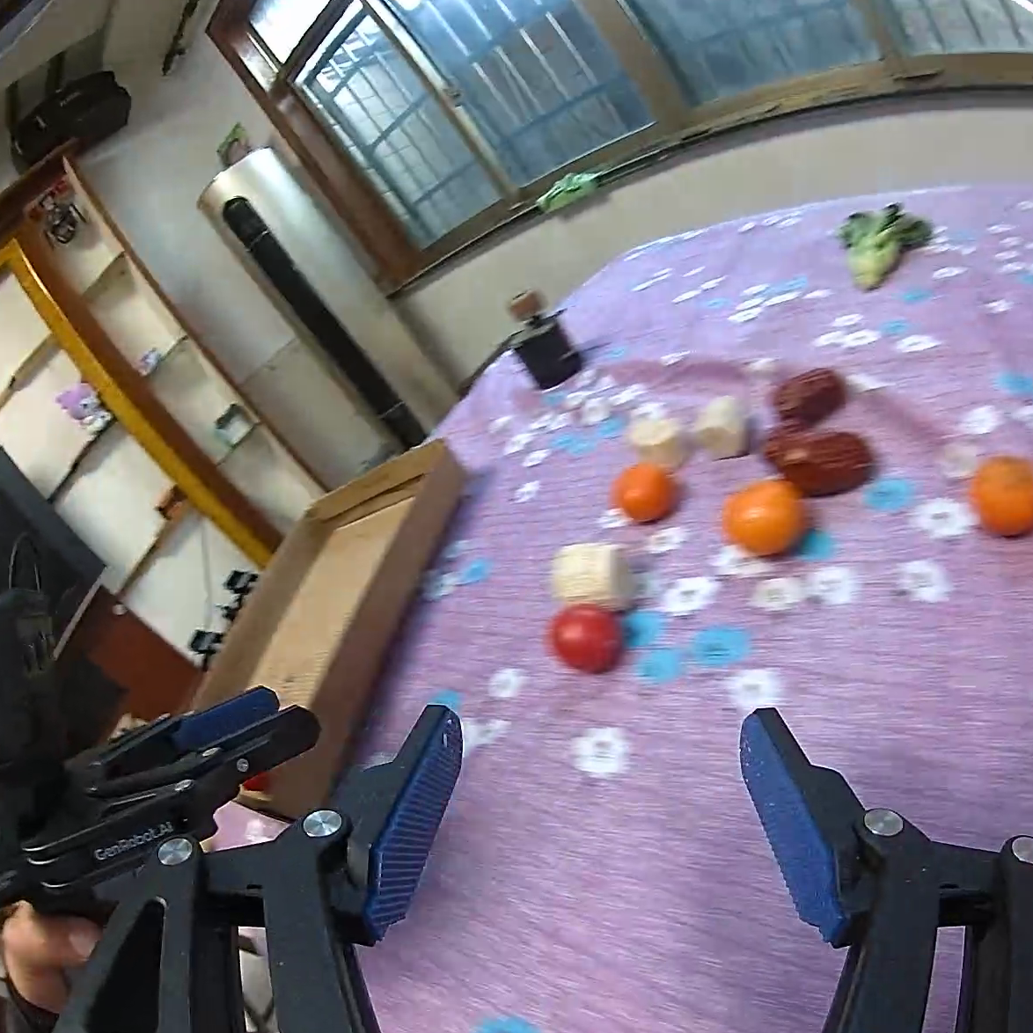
If the arm adds an item to the left end of the row formed by the red tomato at column 583, row 634 and the orange at column 765, row 519, which one does it go next to, the orange at column 765, row 519 or the red tomato at column 583, row 634? -> the red tomato
If you cut out the red tomato at column 583, row 634 and the orange at column 765, row 519 and pasted them in a row keeping their left-to-right order, which would be leftmost, the red tomato at column 583, row 634 or the orange at column 765, row 519? -> the red tomato
